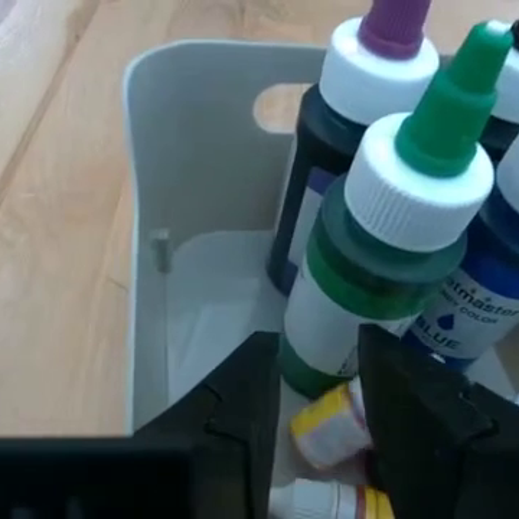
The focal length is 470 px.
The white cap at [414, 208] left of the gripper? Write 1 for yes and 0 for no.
0
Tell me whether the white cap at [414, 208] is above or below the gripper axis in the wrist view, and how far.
The white cap at [414, 208] is 3.4 centimeters up.
